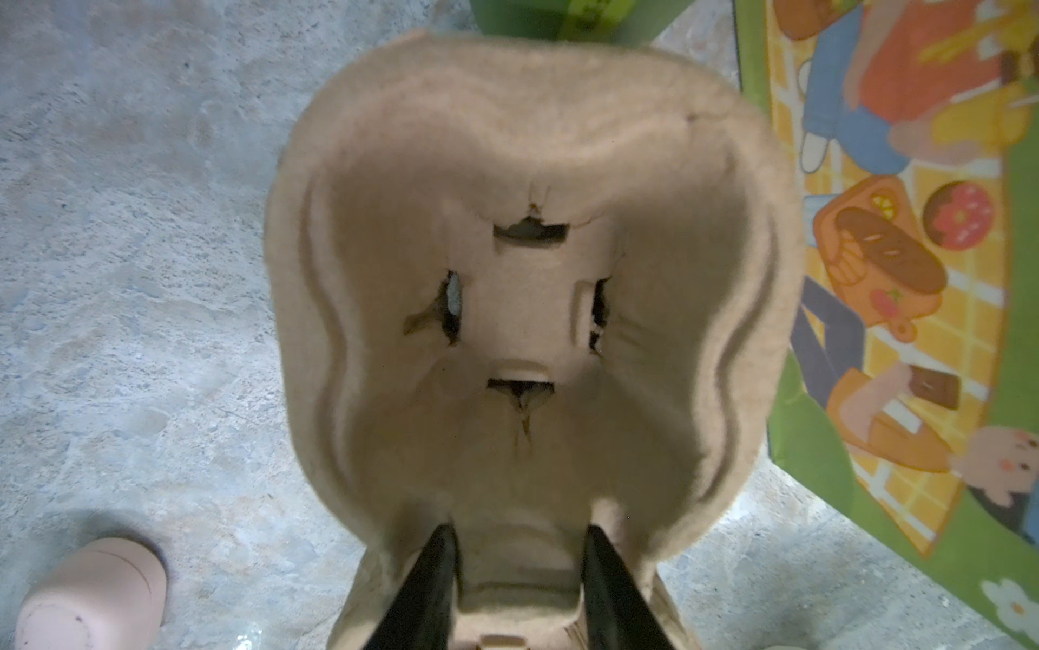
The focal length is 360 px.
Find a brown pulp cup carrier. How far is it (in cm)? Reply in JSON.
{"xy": [495, 280], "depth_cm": 11.1}
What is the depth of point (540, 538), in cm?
9.0
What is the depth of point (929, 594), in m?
0.198
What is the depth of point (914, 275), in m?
0.100
